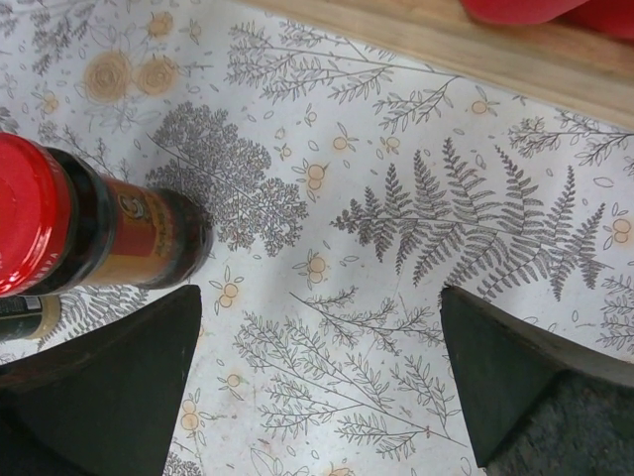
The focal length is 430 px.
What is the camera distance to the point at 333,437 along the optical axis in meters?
0.262

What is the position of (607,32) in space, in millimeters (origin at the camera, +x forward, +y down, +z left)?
(197, -95, -135)

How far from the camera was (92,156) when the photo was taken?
1.040 ft

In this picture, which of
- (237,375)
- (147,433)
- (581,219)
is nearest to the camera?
(147,433)

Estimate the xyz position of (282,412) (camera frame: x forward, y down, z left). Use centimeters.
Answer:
(27.0, 11.0, 2.2)

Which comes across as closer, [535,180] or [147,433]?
[147,433]

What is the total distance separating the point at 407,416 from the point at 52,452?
0.222m

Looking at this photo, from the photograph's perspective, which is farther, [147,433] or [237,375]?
[237,375]

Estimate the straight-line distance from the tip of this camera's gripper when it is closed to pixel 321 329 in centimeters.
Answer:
12.7

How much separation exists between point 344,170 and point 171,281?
0.130 m

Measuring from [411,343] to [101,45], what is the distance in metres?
0.309

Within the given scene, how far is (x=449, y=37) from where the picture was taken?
231 millimetres

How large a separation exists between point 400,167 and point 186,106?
15.6 centimetres

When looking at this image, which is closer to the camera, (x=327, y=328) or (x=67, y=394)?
(x=67, y=394)

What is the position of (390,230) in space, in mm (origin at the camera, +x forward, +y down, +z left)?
(266, -5, -46)

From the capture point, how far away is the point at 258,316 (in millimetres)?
279

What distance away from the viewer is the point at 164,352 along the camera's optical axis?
0.115 metres

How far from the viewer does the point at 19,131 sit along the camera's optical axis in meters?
0.333

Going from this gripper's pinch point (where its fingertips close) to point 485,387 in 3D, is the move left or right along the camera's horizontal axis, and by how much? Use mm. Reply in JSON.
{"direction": "right", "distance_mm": 42}

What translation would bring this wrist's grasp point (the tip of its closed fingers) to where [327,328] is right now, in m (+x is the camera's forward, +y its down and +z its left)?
(0.120, 0.038, -0.006)

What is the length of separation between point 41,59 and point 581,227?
400 millimetres

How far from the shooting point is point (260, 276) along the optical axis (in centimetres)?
28.1

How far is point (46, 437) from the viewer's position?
0.066m

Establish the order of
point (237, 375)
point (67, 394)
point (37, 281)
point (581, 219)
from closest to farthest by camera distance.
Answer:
point (67, 394) < point (37, 281) < point (581, 219) < point (237, 375)

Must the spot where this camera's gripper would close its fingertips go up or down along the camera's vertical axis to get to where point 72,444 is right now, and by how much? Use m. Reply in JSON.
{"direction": "down", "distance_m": 0.017}

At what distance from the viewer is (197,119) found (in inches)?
11.85

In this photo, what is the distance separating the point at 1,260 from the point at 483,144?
249 mm
